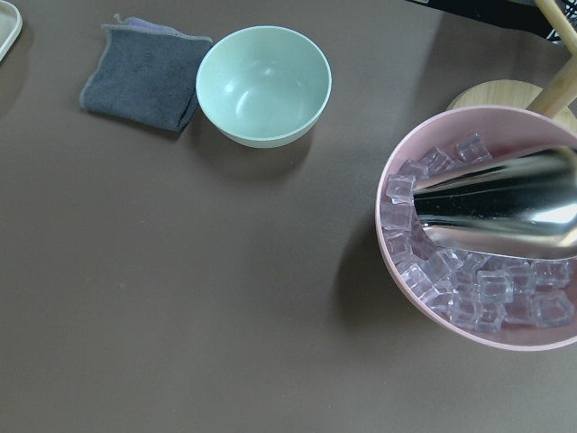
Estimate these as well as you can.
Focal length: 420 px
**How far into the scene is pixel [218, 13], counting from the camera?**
513 mm.

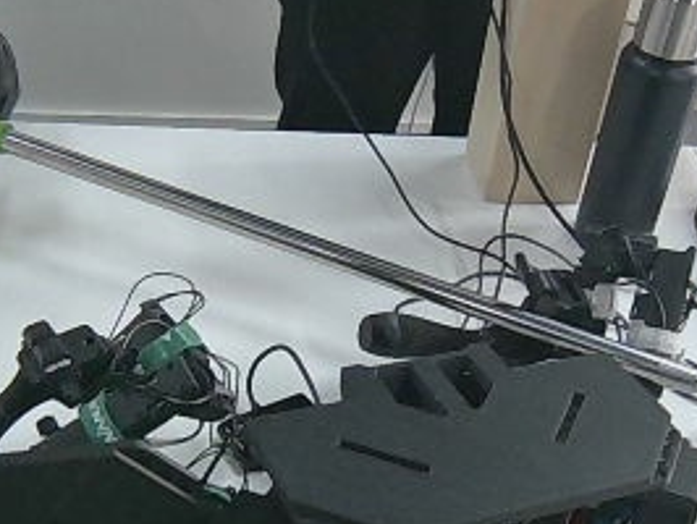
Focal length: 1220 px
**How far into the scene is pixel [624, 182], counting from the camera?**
1057 mm.

